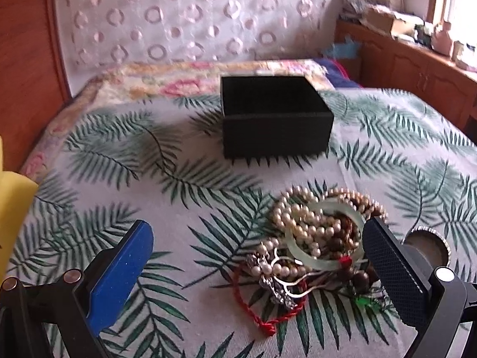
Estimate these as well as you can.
Q: The palm-leaf spread lands on which side, left or right, if the image is flipped side-to-side?
A: right
Q: If the robot grabbed at the view's centre and missed the palm-leaf spread, which way should the next attempt move, right or left?
A: left
